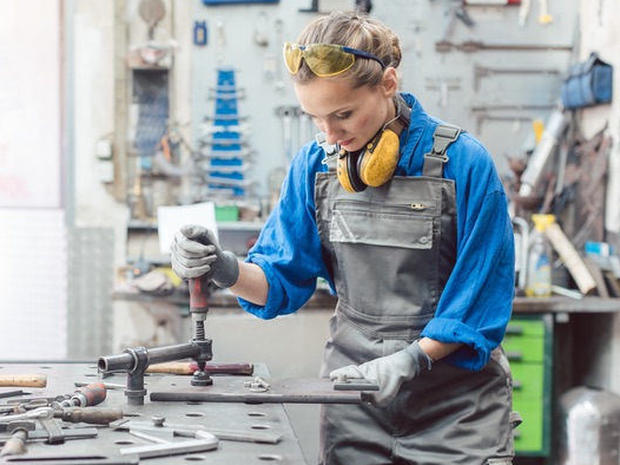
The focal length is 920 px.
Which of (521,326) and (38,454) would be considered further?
(521,326)

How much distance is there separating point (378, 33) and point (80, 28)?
274cm

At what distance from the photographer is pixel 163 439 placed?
139 centimetres

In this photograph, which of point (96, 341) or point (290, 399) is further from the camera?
point (96, 341)

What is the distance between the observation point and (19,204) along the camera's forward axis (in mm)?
4422

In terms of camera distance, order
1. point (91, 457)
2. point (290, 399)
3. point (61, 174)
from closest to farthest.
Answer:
1. point (91, 457)
2. point (290, 399)
3. point (61, 174)

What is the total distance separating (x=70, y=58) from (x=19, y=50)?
0.38 m

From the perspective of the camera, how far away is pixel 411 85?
4.24m

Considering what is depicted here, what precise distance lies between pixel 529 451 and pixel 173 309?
64.5 inches

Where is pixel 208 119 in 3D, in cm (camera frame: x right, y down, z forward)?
(-46, -51, 420)

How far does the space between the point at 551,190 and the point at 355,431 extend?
2.53 meters

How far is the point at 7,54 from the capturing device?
14.3ft

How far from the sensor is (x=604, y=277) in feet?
12.5

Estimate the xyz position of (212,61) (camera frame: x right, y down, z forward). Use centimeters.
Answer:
(-44, -78, 420)

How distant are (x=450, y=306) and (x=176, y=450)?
618 mm

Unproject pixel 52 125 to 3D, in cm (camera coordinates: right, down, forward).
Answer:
(-122, -51, 437)

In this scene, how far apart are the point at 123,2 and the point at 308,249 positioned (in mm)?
2599

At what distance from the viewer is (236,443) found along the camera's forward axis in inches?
55.4

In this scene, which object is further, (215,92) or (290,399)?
(215,92)

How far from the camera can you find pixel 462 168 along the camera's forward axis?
1.75 meters

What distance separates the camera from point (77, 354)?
4.19 m

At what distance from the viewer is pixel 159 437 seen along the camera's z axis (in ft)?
4.61

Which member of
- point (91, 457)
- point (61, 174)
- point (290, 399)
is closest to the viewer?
point (91, 457)
